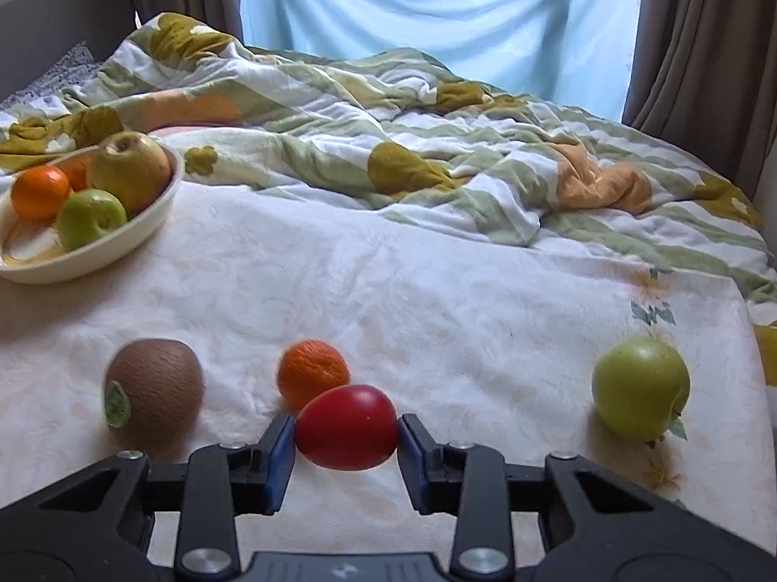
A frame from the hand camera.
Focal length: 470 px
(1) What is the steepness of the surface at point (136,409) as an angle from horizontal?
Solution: 29 deg
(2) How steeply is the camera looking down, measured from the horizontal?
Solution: 42 deg
